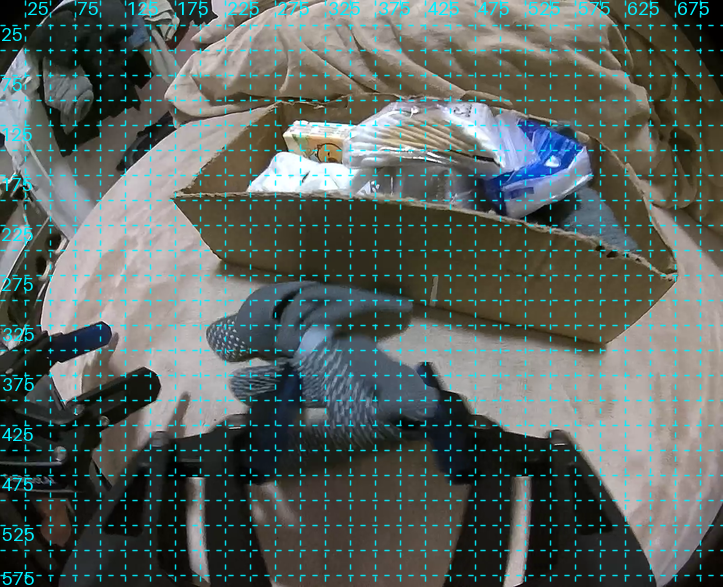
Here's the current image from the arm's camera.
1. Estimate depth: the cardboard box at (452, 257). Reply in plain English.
Seen from the camera, the cardboard box at (452, 257) lies at a depth of 3.9in.
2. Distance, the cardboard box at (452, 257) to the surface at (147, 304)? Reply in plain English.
Measured in 3D, the distance from the cardboard box at (452, 257) to the surface at (147, 304) is 8.2in.
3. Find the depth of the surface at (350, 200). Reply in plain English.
Measured from the camera, the surface at (350, 200) is 3.5in away.
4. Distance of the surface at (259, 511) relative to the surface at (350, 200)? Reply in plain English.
Going straight from the surface at (350, 200) to the surface at (259, 511) covers 5.6in.
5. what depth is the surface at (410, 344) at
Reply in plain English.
The z-distance from the camera to the surface at (410, 344) is 5.1in.
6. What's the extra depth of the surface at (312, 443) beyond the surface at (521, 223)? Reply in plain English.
Relative to the surface at (521, 223), the surface at (312, 443) is further back by 1.2in.
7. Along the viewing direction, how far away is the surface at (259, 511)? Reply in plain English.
Relative to the camera, the surface at (259, 511) sits at a depth of 3.8in.
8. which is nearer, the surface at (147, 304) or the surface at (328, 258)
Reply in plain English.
Of the surface at (147, 304) and the surface at (328, 258), the one in front from the camera's view is the surface at (328, 258).
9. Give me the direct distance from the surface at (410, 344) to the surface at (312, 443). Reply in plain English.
The direct distance between the surface at (410, 344) and the surface at (312, 443) works out to 2.5in.
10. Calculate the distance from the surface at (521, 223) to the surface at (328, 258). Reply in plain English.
The direct distance between the surface at (521, 223) and the surface at (328, 258) works out to 3.3in.
